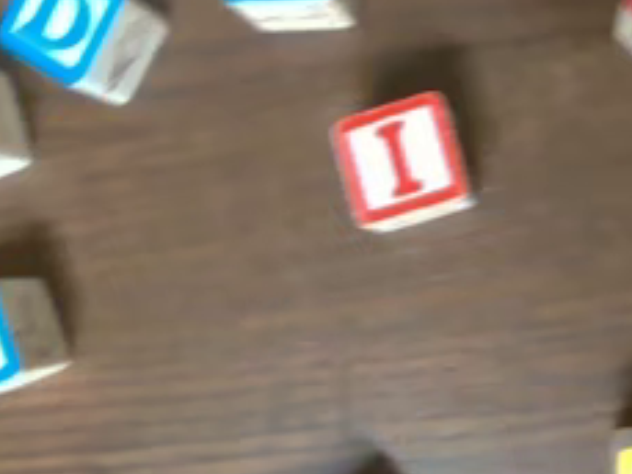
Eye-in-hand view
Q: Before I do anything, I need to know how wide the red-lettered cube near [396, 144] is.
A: 0.03 metres.
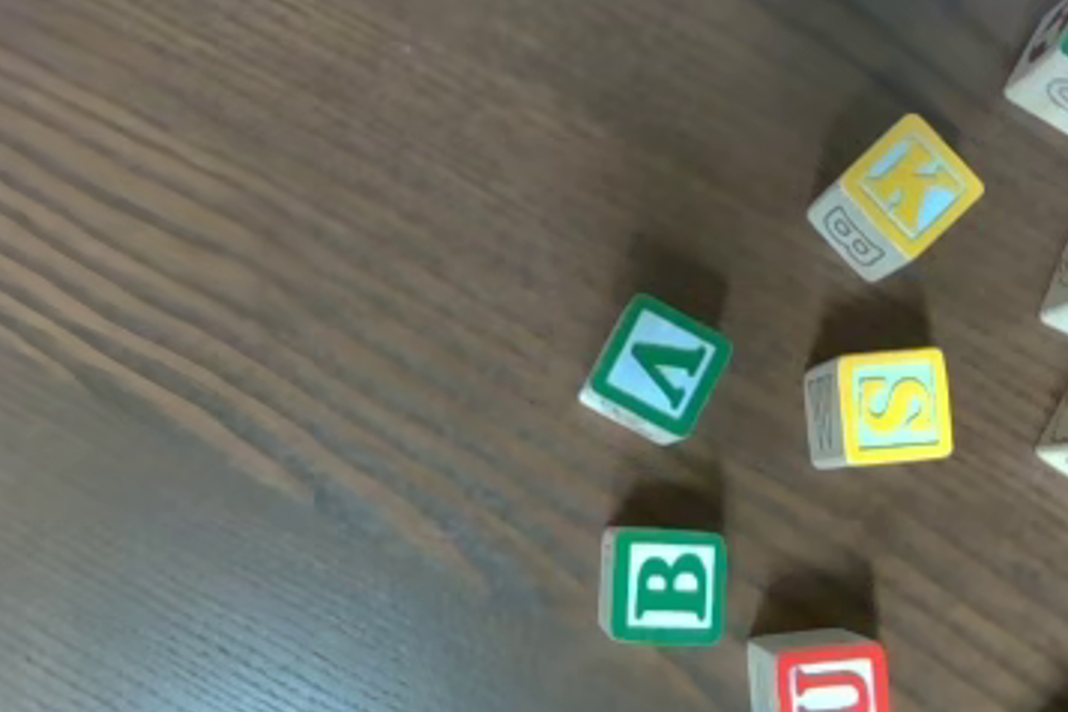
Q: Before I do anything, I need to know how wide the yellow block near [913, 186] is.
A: 0.03 metres.
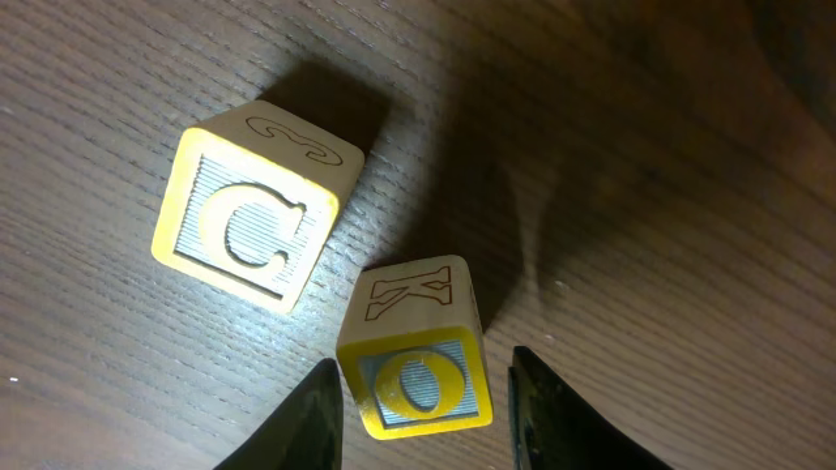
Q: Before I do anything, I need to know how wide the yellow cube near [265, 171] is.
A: 0.03 metres.
